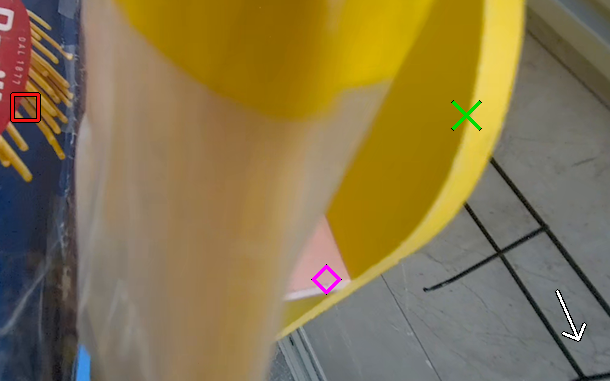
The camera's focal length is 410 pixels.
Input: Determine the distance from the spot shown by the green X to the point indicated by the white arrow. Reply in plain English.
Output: 24.2 centimetres
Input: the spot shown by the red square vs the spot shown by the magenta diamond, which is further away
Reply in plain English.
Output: My answer is the spot shown by the magenta diamond.
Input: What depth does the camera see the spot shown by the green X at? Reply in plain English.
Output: That's 13.0 centimetres.
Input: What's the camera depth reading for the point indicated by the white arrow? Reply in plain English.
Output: That's 31.6 centimetres.
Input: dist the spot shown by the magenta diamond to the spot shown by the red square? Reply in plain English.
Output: Somewhere around 14.2 centimetres.
